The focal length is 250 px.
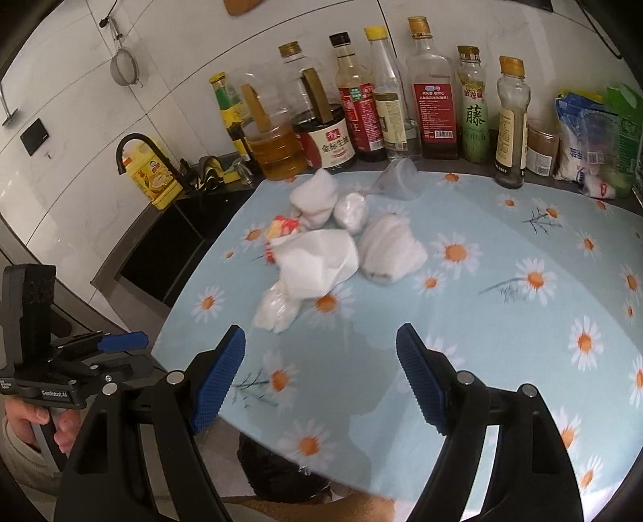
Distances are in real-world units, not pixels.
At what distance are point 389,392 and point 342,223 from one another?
200 mm

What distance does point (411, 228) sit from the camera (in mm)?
298

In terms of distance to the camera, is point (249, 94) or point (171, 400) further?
point (249, 94)

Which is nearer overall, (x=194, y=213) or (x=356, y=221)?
(x=356, y=221)

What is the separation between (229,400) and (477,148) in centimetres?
50.8

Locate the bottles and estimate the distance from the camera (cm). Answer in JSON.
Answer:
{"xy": [402, 105], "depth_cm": 29.6}

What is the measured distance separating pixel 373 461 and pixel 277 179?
0.499 meters

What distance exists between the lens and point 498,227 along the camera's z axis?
0.250 meters

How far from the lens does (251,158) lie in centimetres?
52.4

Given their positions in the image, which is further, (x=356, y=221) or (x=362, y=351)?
(x=356, y=221)

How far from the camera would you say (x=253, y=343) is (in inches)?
10.70

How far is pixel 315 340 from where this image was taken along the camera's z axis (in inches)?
9.80

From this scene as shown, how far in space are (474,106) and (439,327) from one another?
0.329m

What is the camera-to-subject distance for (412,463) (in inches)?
5.68

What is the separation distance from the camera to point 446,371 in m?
0.076

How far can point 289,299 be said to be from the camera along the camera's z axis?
24.4 cm

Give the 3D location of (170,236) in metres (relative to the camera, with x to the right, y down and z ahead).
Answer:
(-0.487, -0.099, 0.702)

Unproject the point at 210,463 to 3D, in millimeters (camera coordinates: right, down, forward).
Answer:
(-564, 1033, 886)
